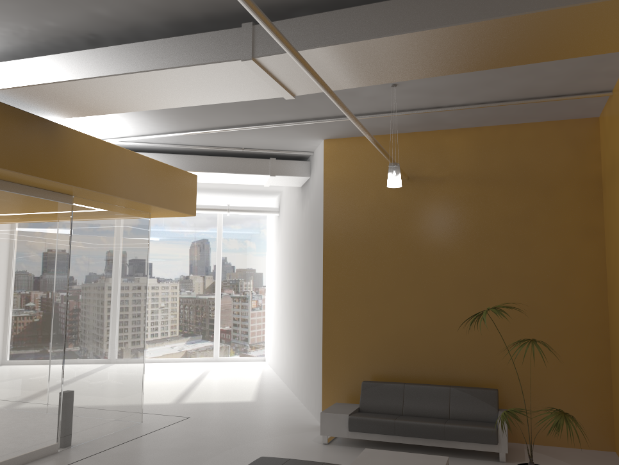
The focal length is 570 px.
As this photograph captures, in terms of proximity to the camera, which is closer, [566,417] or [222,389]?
[566,417]

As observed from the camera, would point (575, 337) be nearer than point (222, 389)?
Yes

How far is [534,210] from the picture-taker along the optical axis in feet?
26.4

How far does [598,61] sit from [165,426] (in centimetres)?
754

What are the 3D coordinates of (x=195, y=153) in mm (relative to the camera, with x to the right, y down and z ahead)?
(-2055, -1425, 10270)

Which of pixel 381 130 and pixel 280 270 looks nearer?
pixel 381 130

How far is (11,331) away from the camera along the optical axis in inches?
260

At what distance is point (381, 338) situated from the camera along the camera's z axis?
8.59 metres

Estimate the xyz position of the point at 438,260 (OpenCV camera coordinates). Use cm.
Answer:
(192, 42, 842)

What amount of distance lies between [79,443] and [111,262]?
8.09 ft

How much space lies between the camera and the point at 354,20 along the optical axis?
178 inches

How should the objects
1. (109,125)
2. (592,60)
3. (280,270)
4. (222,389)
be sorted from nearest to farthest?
1. (592,60)
2. (109,125)
3. (222,389)
4. (280,270)

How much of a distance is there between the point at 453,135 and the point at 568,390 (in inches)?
155

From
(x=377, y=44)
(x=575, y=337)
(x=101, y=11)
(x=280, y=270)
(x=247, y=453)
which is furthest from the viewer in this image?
(x=280, y=270)

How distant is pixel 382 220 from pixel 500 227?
1.72 m

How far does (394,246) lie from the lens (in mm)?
8667

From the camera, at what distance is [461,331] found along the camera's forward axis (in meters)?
8.22

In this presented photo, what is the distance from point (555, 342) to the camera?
307 inches

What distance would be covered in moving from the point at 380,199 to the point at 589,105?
3.13 meters

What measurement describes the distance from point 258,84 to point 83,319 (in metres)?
4.29

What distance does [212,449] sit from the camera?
7.39 m

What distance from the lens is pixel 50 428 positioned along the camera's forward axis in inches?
281

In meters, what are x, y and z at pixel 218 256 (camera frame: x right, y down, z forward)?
(-2.68, 0.71, 16.68)
